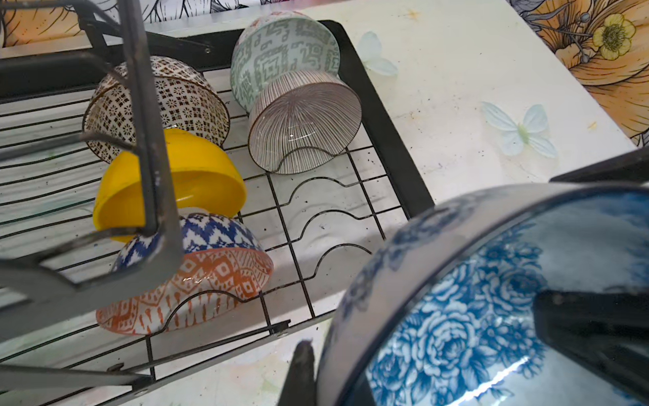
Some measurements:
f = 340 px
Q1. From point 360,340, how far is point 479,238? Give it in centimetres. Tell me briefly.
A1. 2.9 cm or so.

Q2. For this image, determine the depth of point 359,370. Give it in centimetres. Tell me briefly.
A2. 6.7 cm, roughly.

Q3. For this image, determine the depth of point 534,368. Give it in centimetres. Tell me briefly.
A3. Estimated at 13.2 cm.

